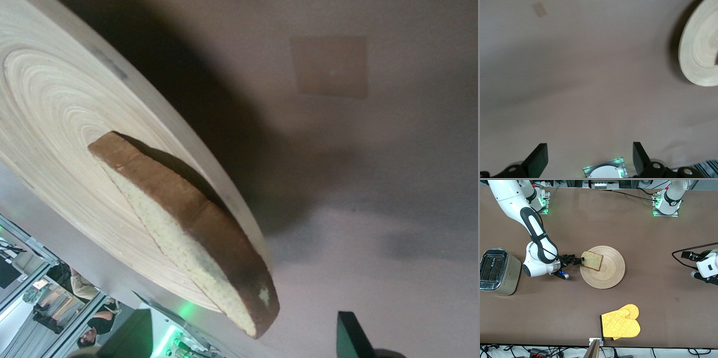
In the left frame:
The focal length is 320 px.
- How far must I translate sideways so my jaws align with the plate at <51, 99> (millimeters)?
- Looks like 139 mm left.
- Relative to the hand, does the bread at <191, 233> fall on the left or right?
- Going by the photo, left.
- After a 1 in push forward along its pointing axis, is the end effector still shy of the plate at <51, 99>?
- yep
